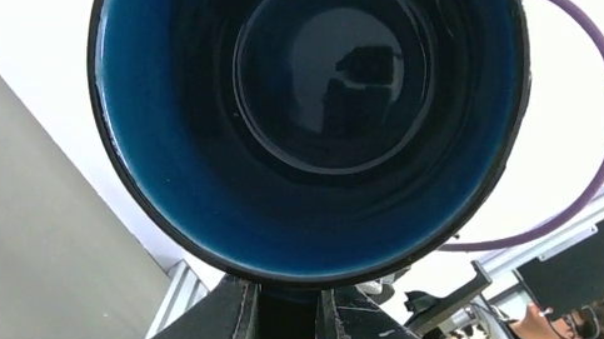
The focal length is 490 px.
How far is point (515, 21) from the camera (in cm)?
9.5
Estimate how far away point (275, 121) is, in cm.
15.8
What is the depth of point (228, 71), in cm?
14.7
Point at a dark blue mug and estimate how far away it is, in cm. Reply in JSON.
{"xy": [308, 64], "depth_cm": 15.3}
